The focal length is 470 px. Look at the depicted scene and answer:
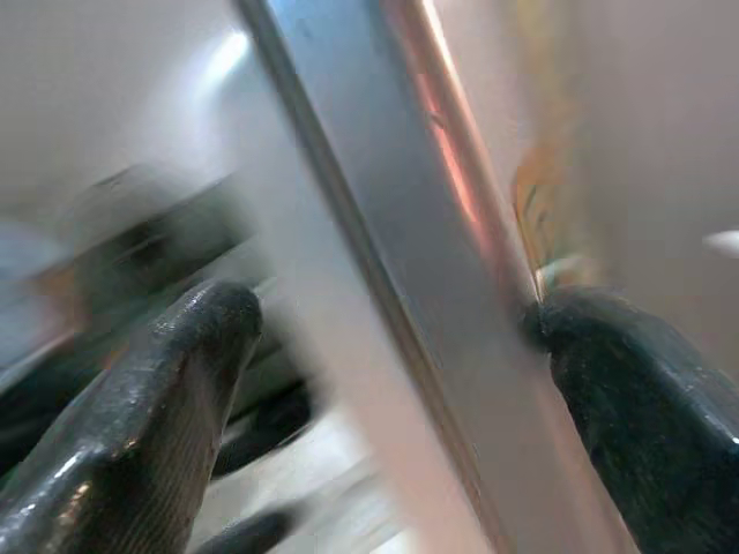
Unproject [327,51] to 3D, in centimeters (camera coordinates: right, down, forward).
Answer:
(-0.7, -4.5, 9.3)

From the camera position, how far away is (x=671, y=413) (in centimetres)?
6.2

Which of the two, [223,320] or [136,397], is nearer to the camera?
[136,397]

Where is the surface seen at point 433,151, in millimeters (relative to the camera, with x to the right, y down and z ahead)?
(14, -25, 95)

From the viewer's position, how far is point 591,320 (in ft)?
0.260

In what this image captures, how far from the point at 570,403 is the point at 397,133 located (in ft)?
0.210

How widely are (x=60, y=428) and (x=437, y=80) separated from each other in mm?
83

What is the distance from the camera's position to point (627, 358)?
0.230ft

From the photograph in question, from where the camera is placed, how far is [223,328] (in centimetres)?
8.3

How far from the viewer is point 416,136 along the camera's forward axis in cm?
9.5

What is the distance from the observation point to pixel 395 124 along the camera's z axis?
9.5 centimetres

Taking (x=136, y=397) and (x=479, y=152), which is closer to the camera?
(x=136, y=397)

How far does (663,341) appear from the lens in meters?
0.068

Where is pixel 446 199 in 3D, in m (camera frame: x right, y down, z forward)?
(0.018, -0.016, 0.098)

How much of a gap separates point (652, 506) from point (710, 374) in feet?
0.068

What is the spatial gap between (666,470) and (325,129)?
0.271 feet

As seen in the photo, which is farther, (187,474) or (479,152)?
(479,152)

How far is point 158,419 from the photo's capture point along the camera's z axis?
0.201 ft

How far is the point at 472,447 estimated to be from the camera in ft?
0.350

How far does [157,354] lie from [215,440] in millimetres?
18
